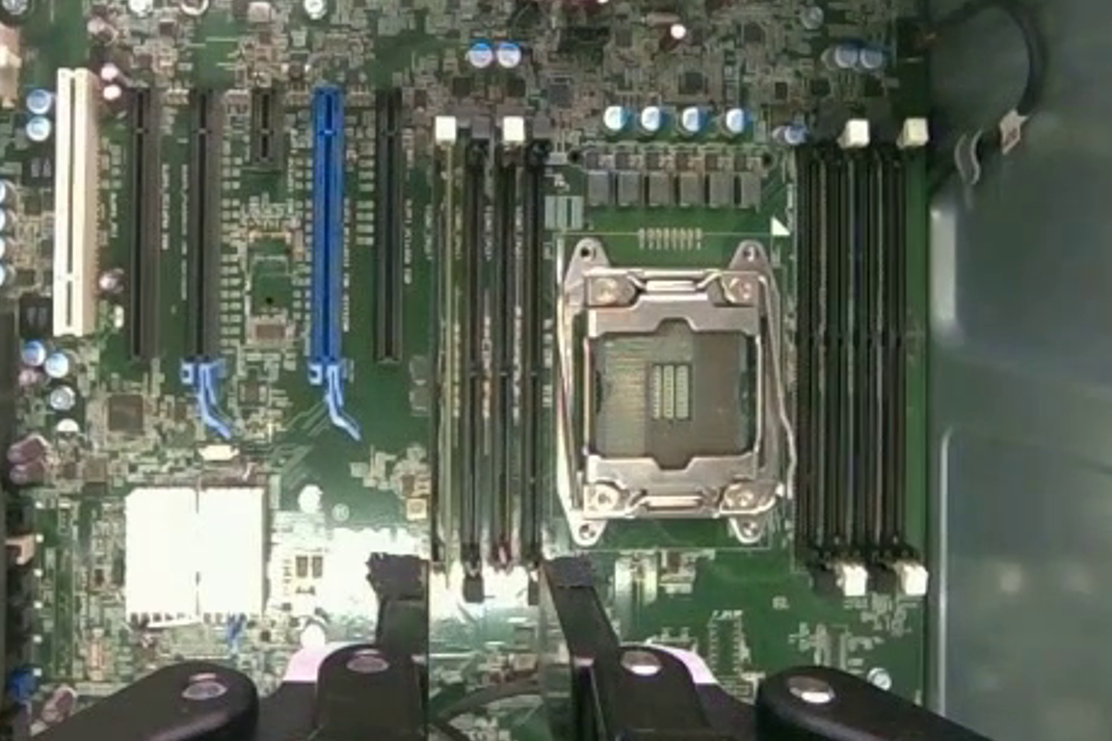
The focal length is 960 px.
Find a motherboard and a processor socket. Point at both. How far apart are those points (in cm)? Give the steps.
Motherboard: pixel (466, 277), depth ≈ 32.1 cm
Processor socket: pixel (674, 427), depth ≈ 32.1 cm
Difference across the image ≈ 8.7 cm
Depth difference = 32.1 − 32.1 = 0.0 cm
Total distance = √(difference across the image² + depth difference²) = √(8.7² + 0.0²) = 8.7 cm
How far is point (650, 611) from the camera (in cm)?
32.3
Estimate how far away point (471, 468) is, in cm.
31.9
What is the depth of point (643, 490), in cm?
32.1
